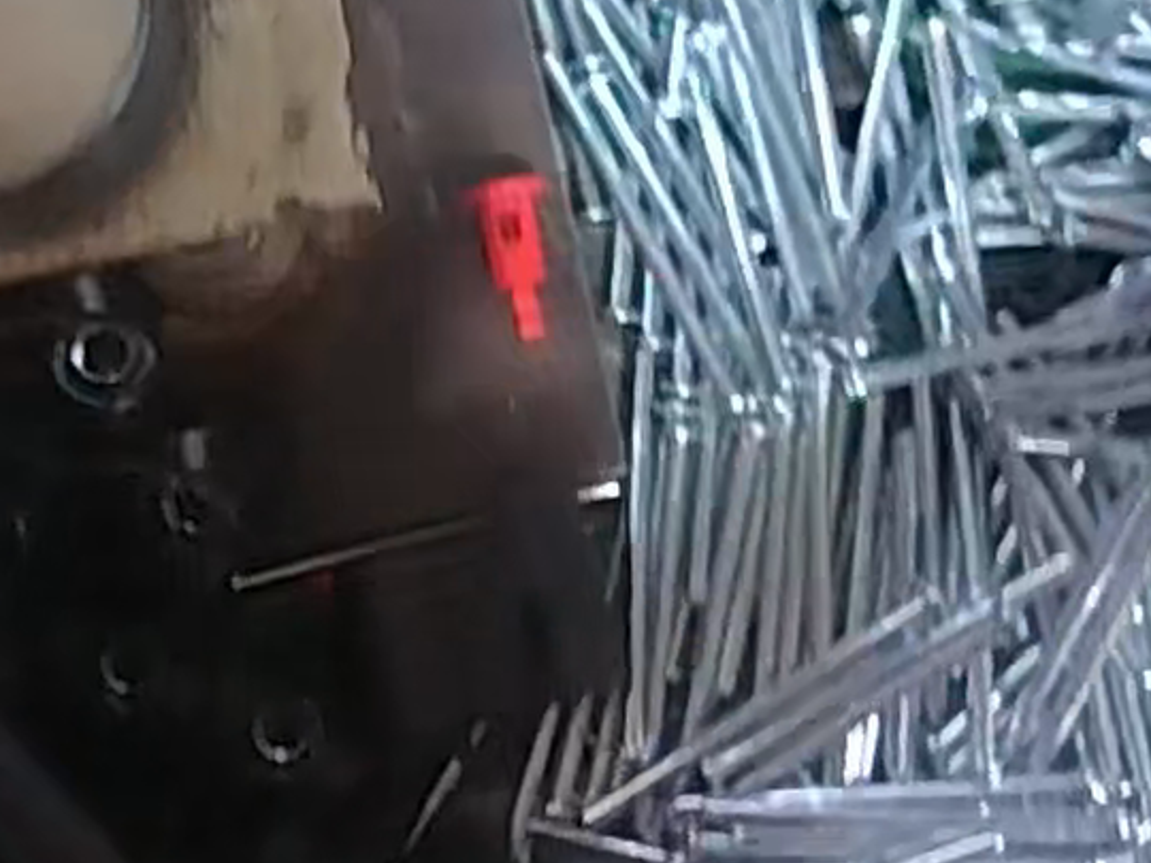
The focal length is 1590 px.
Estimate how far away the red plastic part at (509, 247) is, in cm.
38.8
